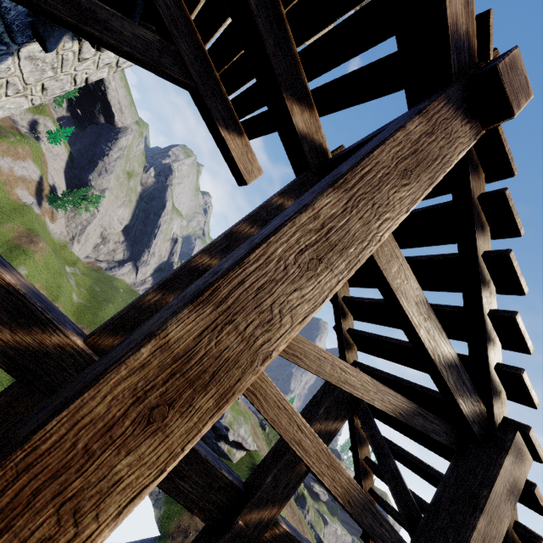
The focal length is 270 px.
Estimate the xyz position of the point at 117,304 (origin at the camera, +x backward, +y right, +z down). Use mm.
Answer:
(-65250, -37009, 7850)

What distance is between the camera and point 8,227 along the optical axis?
45000 millimetres

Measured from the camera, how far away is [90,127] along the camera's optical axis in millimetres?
76188

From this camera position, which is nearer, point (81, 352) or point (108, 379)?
point (108, 379)

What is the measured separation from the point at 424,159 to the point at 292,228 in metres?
0.89

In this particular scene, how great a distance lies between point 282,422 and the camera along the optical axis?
126 centimetres

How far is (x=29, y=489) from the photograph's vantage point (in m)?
0.66

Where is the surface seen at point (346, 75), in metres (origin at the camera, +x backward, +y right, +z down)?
(-2.27, 0.63, -1.64)

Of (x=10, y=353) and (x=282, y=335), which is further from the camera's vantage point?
(x=10, y=353)

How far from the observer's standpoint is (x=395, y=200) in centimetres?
127

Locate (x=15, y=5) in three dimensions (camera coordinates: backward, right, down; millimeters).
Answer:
(-2693, -2538, -2639)

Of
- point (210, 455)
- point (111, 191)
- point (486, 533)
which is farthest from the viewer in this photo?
point (111, 191)

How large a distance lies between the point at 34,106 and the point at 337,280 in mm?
83662

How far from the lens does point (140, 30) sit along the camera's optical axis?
111 inches

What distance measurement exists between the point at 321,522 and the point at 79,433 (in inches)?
3521

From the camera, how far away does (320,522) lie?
65.2 metres

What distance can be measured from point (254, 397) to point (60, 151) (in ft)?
284

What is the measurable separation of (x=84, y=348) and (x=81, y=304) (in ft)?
218

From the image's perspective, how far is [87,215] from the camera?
6650 centimetres

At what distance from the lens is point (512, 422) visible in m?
1.81

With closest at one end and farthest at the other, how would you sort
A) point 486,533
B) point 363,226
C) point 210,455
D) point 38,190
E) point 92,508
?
point 92,508
point 363,226
point 486,533
point 210,455
point 38,190

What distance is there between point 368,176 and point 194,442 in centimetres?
121
